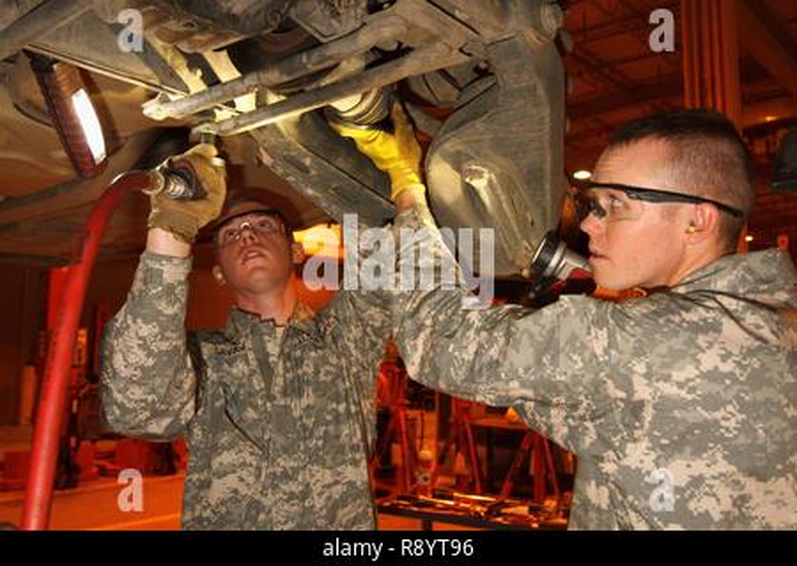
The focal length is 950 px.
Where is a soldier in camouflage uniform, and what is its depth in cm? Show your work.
Position in the image: (248, 374)
Edges: (174, 161), (319, 526)
Apparent size = sqrt((319 - 174)**2 + (526 - 161)**2) = 393 px
True size ~ 80.2 cm
Depth = focal length * true size / apparent size = 950 * 80.2 / 393 = 193.9 cm
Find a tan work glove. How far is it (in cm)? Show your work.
Position in the image: (192, 209)
Edges: (172, 232), (215, 147)
Apparent size = sqrt((215 - 172)**2 + (232 - 147)**2) = 95 px
True size ~ 16.8 cm
Depth = focal length * true size / apparent size = 950 * 16.8 / 95 = 168.0 cm
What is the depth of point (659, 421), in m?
1.36
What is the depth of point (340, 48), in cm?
141.9
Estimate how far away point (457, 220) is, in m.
1.80
